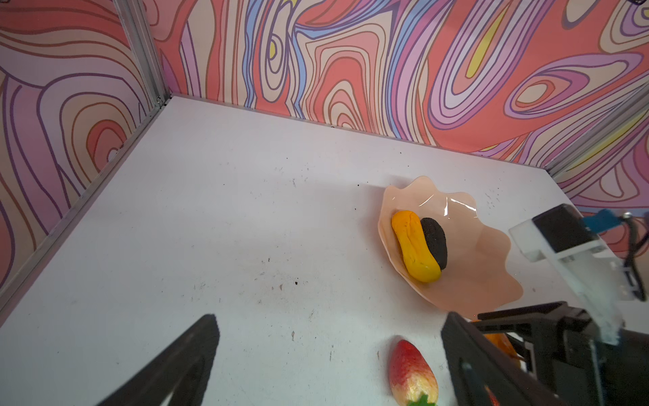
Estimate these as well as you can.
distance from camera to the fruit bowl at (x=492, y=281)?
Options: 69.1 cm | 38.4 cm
38.4 cm

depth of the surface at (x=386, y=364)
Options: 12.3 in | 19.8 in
12.3 in

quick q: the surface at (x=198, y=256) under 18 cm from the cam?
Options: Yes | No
No

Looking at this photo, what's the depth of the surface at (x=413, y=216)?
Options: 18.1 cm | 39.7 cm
39.7 cm

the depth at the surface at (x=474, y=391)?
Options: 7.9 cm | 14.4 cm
7.9 cm

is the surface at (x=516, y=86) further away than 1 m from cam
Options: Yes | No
No

